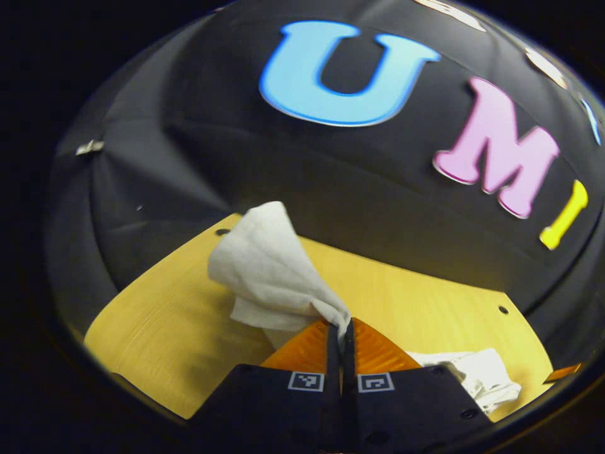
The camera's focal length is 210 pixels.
[request] Depth of the trousers at (270, 271) from the viewer? Reply in plain English.
[reply] From the lens, the trousers at (270, 271) is about 14.9 centimetres away.
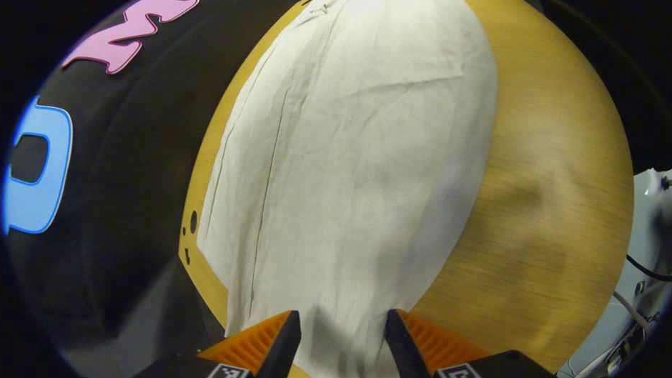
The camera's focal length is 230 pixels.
[request] Depth of the trousers at (352, 168) from the viewer? Reply in plain English.
[reply] From the lens, the trousers at (352, 168) is about 18.6 centimetres away.
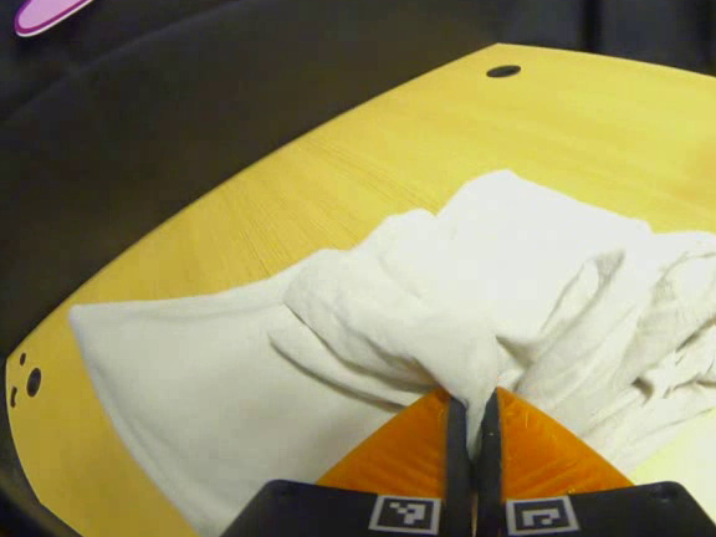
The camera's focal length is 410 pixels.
[request] Depth of the spot at (159, 385) from the viewer? Reply in plain English.
[reply] From the lens, the spot at (159, 385) is about 23.8 centimetres away.
